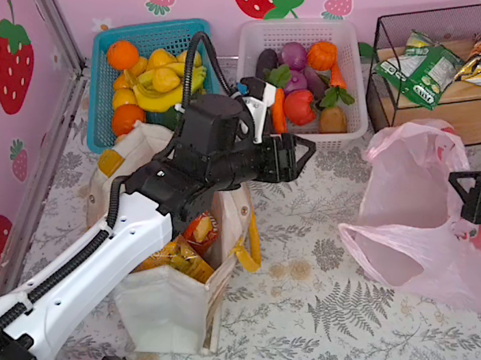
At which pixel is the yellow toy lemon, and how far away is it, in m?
(165, 81), 1.095 m
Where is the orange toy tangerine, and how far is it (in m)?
(123, 55), 1.148 m
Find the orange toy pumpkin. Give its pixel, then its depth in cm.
(323, 55), 116.7 cm
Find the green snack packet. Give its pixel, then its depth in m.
(424, 72), 0.936 m
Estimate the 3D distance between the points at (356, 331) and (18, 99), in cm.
80.2
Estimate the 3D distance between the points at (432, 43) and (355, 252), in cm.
46.9
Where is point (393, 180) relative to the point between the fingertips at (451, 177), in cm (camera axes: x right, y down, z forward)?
-5.5, 2.8, 16.7
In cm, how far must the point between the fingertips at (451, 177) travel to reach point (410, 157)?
19.0
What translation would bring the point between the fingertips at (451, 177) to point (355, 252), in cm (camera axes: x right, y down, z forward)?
-15.6, 10.0, -5.7
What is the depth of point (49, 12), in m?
1.124
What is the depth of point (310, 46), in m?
1.207
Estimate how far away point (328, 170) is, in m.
1.045
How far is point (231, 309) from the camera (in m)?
0.862
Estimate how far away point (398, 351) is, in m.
0.822
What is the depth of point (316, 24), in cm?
118.8
